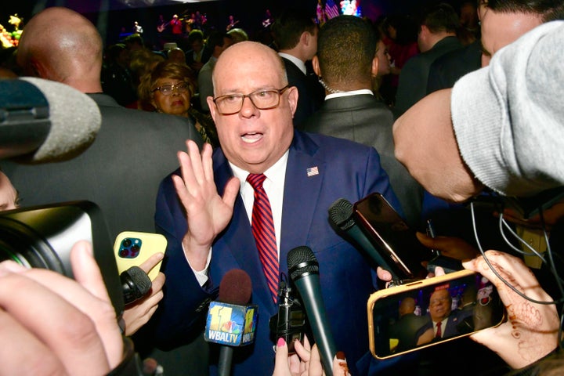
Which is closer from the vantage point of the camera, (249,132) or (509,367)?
(509,367)

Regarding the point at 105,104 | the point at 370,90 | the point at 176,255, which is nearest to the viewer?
the point at 176,255

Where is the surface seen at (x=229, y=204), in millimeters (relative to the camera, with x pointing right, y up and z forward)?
(-222, -68, 1987)

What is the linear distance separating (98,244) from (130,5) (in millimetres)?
22392

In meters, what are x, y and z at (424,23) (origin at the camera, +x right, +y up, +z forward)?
(1.41, 1.63, 4.62)

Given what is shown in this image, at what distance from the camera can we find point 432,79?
389cm

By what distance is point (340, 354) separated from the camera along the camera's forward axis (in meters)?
1.32

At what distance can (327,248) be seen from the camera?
2.04 meters

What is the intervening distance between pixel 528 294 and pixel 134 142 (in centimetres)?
177

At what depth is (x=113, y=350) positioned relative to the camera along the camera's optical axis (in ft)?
2.11

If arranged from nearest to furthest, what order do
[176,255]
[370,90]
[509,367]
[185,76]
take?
[509,367], [176,255], [370,90], [185,76]

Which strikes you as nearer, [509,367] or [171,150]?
[509,367]

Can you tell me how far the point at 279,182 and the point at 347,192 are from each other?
1.08 feet

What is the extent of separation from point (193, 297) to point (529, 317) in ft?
3.99

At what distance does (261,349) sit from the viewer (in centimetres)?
202

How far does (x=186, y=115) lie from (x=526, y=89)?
11.5 ft

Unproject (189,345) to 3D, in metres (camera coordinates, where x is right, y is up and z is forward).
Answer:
(-0.46, -0.78, 2.31)

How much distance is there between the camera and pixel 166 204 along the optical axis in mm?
2096

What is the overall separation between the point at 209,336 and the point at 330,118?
1826 millimetres

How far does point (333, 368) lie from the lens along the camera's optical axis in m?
1.31

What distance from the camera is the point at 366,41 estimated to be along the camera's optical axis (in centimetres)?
292

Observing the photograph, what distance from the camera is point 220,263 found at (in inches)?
79.7

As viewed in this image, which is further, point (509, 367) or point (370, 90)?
point (370, 90)
